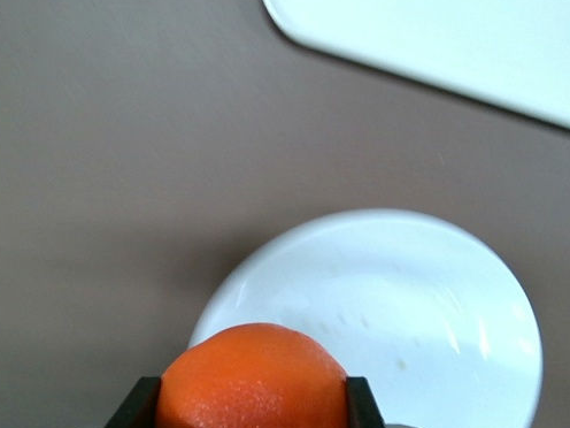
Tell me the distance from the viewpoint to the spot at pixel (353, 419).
5.3 inches
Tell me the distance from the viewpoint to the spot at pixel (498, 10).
10.7 inches
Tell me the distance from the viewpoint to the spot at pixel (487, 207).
11.6 inches
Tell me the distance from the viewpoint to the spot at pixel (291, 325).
11.3 inches
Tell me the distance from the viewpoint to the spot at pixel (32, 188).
10.1 inches
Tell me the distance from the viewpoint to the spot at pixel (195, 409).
5.3 inches
